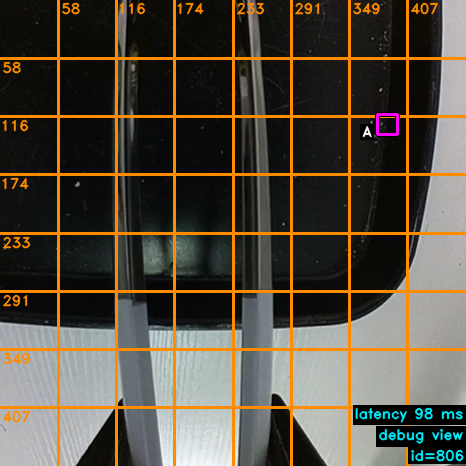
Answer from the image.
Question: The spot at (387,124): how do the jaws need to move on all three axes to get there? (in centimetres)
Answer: right 9, up 6, forward 11

